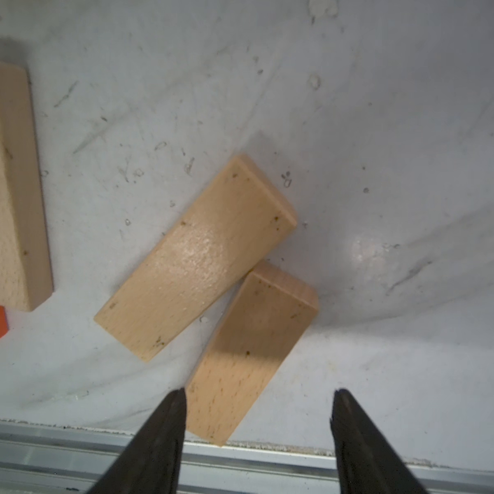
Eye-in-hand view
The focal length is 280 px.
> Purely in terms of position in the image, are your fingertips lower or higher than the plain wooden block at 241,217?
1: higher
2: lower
2: lower
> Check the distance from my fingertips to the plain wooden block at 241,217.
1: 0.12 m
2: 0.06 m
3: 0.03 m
2: 0.06 m
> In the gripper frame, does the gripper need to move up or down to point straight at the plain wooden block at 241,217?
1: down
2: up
2: up
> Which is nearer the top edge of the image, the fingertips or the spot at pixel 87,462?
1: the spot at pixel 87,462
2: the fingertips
2: the fingertips
